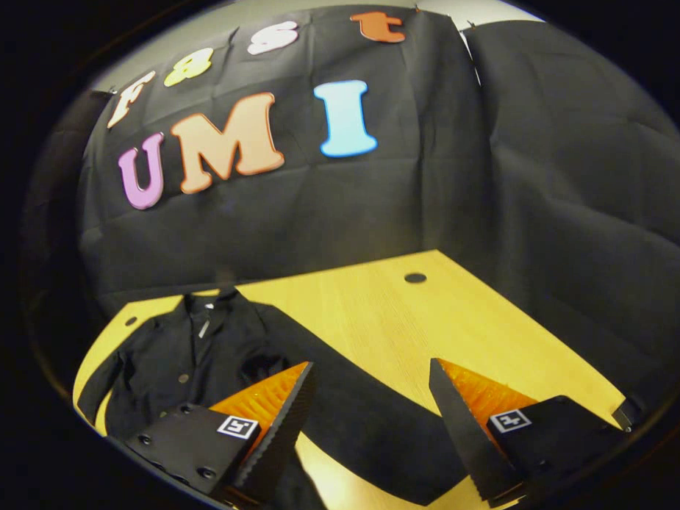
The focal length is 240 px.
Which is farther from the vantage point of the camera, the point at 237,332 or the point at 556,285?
the point at 556,285

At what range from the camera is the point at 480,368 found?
24.5 centimetres

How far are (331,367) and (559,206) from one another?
0.755m

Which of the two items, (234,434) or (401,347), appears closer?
(234,434)

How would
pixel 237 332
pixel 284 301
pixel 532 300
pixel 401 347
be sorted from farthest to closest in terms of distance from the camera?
pixel 532 300, pixel 284 301, pixel 237 332, pixel 401 347

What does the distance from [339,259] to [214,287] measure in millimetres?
469

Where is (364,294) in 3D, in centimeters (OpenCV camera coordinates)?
(5.0, 9.1, 49.2)

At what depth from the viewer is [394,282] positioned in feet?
1.715

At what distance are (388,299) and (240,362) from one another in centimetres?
30.1

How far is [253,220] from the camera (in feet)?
2.336

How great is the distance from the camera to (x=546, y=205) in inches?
20.34

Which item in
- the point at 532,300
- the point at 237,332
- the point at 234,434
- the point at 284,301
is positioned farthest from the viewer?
the point at 532,300

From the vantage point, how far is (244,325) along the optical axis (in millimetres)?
404

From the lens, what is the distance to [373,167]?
65.5cm

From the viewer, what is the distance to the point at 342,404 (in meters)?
0.233

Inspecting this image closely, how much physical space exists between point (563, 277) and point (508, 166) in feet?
1.437

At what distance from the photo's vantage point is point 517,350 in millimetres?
252

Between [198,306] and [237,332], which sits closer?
[237,332]

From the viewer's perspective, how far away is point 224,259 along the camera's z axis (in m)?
0.753

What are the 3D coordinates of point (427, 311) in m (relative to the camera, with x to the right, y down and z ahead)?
(0.155, 0.111, 0.398)

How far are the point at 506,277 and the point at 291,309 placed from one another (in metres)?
0.750

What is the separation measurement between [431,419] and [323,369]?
164 millimetres

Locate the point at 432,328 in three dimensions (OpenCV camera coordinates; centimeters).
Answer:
(14.7, 13.1, 34.9)
